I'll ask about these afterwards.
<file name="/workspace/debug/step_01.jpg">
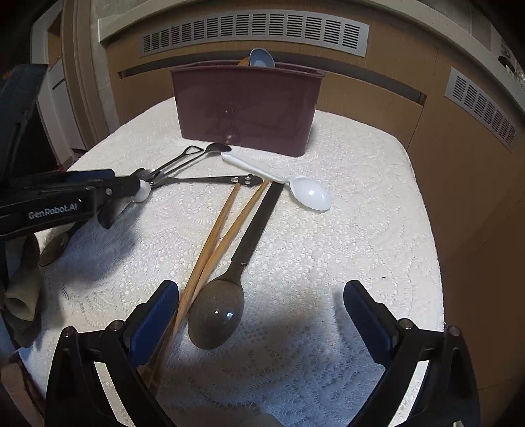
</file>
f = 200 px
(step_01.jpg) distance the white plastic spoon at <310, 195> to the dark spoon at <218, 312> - 0.13 meters.
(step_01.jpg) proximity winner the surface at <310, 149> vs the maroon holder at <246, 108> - The maroon holder at <246, 108>.
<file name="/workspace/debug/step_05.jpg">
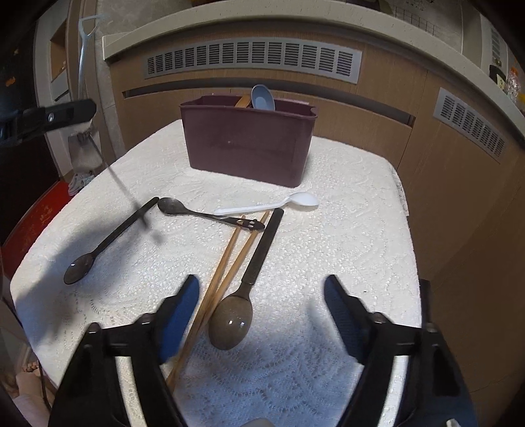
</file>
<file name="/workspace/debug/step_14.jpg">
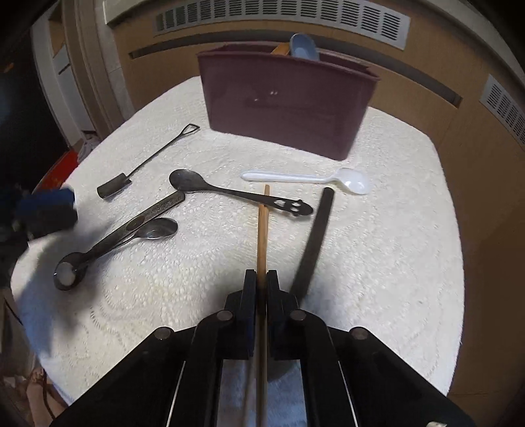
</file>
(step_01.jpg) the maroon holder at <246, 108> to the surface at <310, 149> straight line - 0.10 meters.
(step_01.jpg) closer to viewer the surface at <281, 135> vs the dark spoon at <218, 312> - The dark spoon at <218, 312>.
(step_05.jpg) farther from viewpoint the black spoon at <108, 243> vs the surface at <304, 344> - The black spoon at <108, 243>.
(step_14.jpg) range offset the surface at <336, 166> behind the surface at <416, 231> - 0.04 meters.
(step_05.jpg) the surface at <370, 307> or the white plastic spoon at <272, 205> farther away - The white plastic spoon at <272, 205>.
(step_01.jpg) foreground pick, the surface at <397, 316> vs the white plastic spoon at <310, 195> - The surface at <397, 316>.
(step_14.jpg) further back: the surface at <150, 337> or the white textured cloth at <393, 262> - The white textured cloth at <393, 262>.
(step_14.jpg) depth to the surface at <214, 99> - 0.19 meters.
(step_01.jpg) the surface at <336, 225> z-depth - 0.17 meters.
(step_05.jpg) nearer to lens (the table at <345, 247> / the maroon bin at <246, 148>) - The table.
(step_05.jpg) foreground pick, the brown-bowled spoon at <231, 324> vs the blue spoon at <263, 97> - The brown-bowled spoon.
